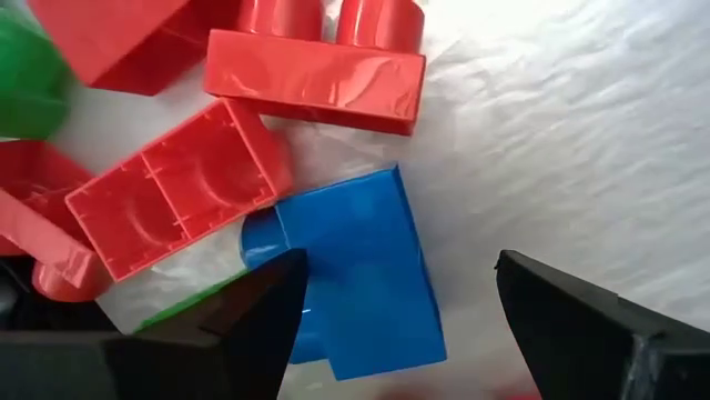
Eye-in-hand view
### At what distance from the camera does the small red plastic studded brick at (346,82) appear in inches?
3.8 inches.

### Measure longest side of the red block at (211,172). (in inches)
2.6 inches.

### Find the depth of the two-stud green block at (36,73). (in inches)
5.0 inches.

